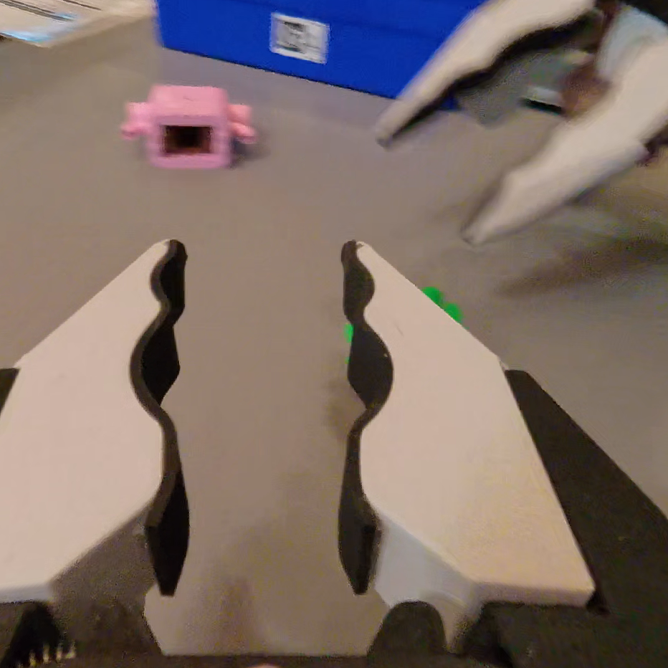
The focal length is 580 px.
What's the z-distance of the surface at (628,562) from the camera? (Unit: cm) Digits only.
7.1

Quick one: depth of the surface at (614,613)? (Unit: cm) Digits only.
6.6

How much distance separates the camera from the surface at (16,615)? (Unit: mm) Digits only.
59

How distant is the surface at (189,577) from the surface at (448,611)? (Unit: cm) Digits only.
13.0

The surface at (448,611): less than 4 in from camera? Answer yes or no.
Yes

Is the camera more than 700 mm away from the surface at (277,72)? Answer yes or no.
No

